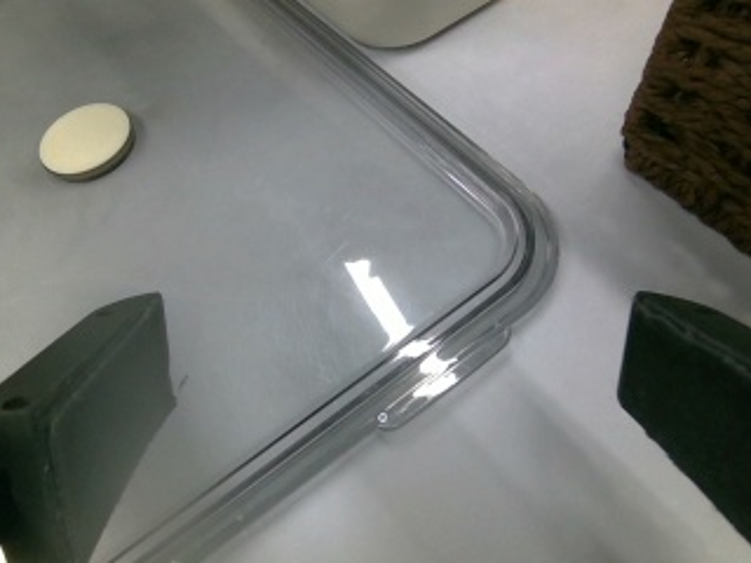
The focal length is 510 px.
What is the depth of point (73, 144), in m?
0.187
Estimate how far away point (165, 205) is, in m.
0.173
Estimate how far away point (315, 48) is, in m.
0.203
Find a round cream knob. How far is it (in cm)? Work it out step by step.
Position in the image: (90, 141)
Opposite edges: (41, 158), (135, 126)
Size in the image = √((135 - 41)² + (158 - 126)²) = 99 px
Actual size ≈ 3.6 cm
Depth = focal length · actual size / size in the image = 510 · 3.6 / 99 = 18.5 cm
